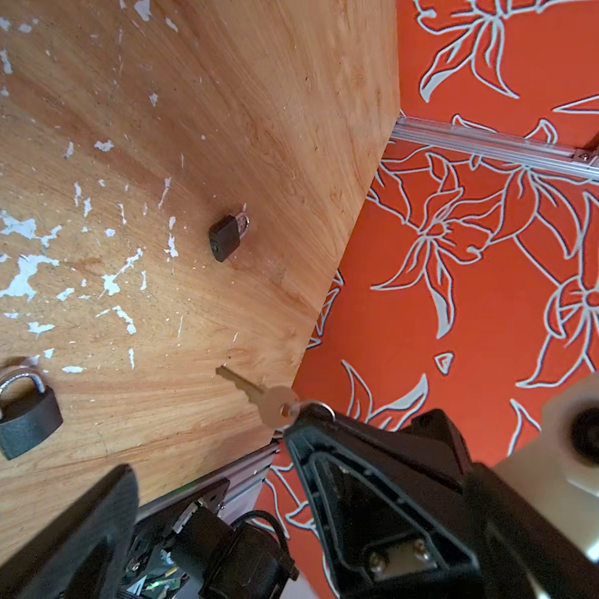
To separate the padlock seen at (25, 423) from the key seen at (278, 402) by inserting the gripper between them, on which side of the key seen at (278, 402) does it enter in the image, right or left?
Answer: left
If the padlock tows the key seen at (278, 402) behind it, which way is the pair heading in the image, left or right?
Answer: left
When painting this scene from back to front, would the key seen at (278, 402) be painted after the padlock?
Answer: yes
